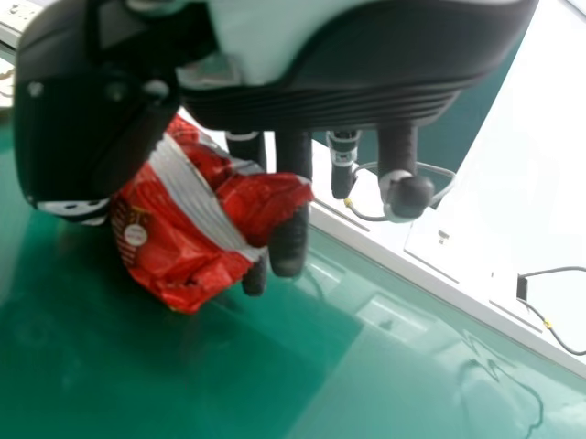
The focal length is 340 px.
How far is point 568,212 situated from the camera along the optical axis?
1.451 ft

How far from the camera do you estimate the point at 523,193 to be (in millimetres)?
440
